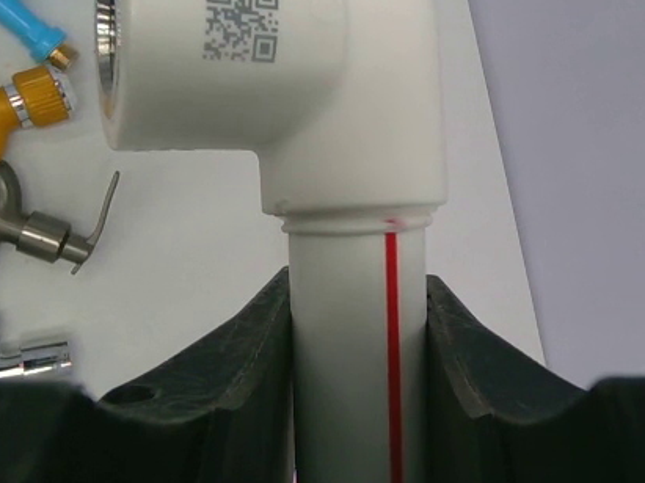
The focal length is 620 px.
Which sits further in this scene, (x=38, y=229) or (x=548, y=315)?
(x=548, y=315)

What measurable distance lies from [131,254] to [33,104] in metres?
0.125

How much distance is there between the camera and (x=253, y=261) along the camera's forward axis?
0.519 meters

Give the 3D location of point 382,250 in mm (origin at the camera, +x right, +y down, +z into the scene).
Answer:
(10, 1, 106)

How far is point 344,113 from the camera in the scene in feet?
0.321

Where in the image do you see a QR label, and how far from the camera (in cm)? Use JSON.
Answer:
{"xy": [244, 38], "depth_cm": 8.6}

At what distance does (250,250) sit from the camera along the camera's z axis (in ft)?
1.697

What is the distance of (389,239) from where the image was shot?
0.106m

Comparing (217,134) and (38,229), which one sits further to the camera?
(38,229)

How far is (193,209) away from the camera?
492mm

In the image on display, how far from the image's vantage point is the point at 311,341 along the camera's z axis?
99mm

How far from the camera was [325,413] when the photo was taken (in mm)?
111

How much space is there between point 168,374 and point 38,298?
39.5cm

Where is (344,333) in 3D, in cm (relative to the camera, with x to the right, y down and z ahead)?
(0.4, 1.6, 10.8)

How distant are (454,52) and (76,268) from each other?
422mm

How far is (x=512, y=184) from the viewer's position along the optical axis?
26.70 inches

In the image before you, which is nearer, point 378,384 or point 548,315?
point 378,384

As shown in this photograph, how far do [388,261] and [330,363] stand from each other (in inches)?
0.81
